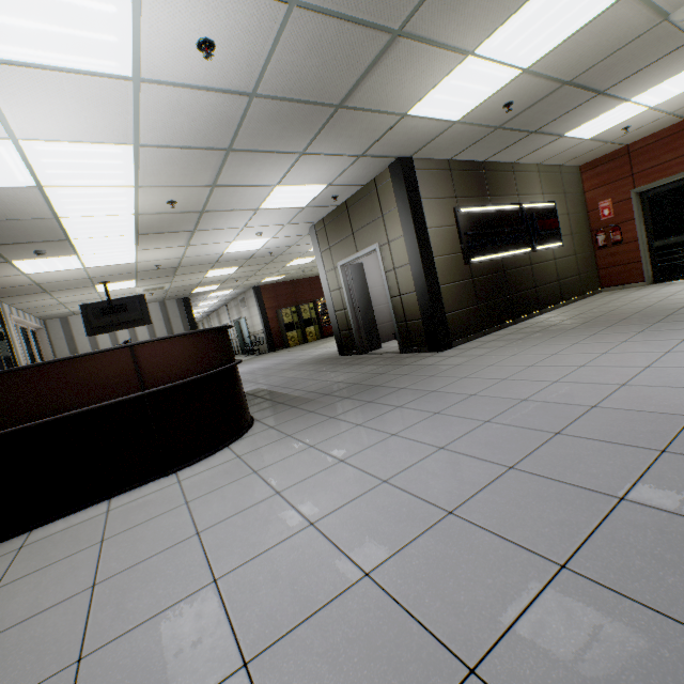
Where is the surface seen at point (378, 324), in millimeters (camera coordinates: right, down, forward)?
(994, -475, 9219)

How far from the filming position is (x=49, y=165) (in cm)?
365

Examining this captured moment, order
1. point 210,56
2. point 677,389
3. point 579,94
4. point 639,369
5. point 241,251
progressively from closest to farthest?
point 677,389
point 210,56
point 639,369
point 579,94
point 241,251

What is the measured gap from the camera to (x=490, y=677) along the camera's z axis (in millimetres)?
914

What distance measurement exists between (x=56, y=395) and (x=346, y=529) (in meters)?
2.47

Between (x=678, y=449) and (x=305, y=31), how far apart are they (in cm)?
374

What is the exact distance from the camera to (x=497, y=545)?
4.44ft

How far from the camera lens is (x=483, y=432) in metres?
2.39

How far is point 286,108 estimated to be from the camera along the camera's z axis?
144 inches

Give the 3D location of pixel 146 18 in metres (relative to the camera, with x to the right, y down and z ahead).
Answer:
(-1.33, -2.20, 2.33)

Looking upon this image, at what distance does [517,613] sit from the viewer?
3.49ft

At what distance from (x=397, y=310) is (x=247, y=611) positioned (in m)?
5.67

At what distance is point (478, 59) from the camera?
142 inches

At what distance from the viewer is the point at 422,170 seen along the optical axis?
231 inches

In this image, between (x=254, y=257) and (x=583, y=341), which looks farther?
(x=254, y=257)

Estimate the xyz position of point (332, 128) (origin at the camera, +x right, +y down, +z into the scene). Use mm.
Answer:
(-113, -2654, 4258)

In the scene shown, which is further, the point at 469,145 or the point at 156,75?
the point at 469,145

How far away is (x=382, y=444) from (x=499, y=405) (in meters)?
1.05

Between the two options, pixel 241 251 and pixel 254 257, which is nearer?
pixel 241 251

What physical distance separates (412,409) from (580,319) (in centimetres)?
444

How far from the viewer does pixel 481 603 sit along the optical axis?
113 cm

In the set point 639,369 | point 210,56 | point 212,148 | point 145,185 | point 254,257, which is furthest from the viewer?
point 254,257

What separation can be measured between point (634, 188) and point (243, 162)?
8911 millimetres
